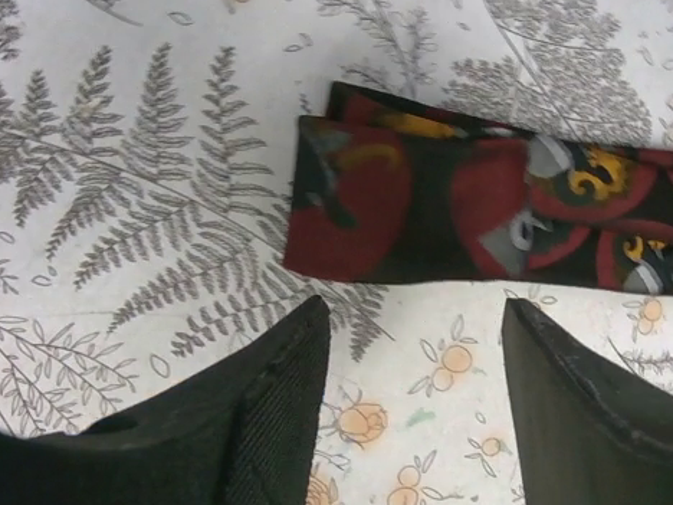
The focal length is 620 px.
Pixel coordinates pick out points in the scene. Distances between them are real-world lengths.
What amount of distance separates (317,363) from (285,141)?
0.354 ft

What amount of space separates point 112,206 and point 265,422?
0.141m

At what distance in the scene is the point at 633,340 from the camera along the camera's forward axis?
10.28 inches

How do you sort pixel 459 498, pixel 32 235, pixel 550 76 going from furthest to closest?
pixel 459 498 > pixel 550 76 > pixel 32 235

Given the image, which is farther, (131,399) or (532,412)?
(131,399)

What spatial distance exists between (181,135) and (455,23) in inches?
4.13

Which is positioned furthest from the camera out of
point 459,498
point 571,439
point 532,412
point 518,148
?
point 459,498

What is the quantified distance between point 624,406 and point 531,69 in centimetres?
18.2

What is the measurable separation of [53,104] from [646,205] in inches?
8.38

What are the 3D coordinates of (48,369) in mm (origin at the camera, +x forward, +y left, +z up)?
(216, 92, -38)

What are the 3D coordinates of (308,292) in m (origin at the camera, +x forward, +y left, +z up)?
(0.229, 0.009, -0.014)

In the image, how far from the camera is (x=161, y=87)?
208mm

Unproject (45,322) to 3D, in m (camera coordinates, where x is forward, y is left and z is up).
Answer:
(0.214, 0.092, -0.022)

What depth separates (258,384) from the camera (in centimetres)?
9.3

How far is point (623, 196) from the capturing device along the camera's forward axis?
229mm

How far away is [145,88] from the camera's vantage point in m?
0.207

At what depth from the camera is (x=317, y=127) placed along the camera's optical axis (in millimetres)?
183

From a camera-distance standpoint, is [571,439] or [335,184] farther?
[335,184]

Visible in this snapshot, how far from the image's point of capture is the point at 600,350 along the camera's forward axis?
25.8cm

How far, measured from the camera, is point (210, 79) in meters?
0.211

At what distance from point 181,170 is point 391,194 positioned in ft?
0.250

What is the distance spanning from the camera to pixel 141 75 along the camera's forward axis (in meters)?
0.206

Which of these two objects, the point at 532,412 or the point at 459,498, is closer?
the point at 532,412
